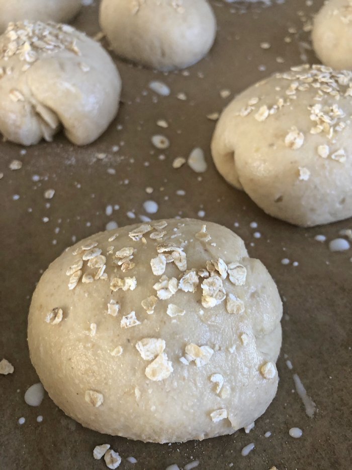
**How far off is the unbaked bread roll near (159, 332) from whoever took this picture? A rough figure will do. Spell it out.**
Twenty-one centimetres

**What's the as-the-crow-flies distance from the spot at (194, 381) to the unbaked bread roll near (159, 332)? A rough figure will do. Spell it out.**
Two centimetres

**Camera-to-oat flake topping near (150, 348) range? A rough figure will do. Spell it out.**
Twenty-one centimetres

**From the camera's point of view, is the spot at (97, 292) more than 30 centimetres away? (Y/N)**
N

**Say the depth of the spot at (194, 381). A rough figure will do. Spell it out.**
Twenty-two centimetres

